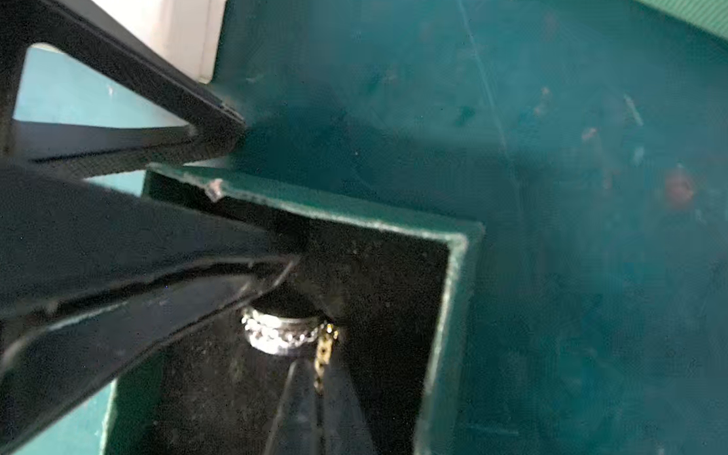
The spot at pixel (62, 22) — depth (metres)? 0.079 m
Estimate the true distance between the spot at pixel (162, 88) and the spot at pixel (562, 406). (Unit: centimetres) 11.5 cm
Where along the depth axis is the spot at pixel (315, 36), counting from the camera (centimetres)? 12.6 cm
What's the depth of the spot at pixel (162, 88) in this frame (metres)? 0.100 m
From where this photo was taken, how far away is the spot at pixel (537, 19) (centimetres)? 10.8 cm
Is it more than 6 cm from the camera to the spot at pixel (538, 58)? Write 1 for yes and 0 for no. 1
